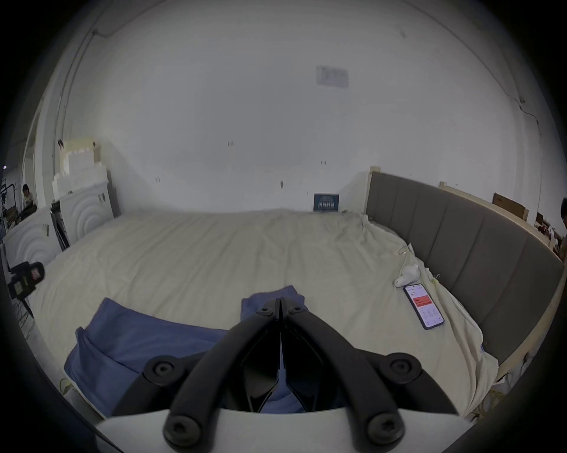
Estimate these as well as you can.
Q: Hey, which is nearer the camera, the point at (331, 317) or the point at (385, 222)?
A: The point at (331, 317).
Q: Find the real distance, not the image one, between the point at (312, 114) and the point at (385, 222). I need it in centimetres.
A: About 79 cm.
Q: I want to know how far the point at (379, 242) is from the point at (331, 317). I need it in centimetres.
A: About 45 cm.
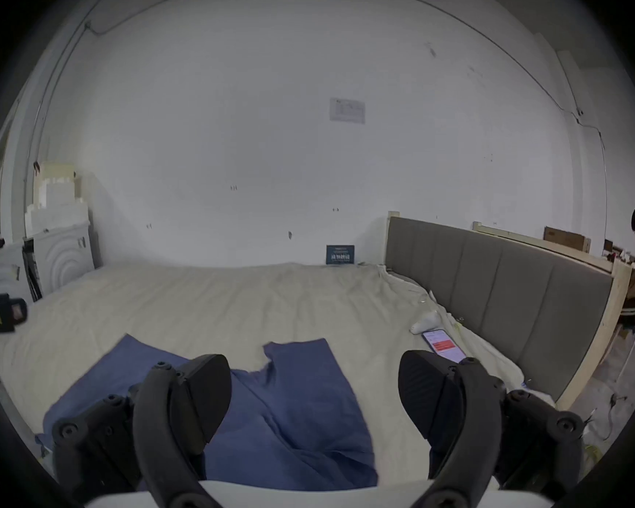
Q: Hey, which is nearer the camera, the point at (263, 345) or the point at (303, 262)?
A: The point at (263, 345).
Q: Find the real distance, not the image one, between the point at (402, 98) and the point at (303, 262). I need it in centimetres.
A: About 129 cm.
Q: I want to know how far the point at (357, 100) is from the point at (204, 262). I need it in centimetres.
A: About 140 cm.
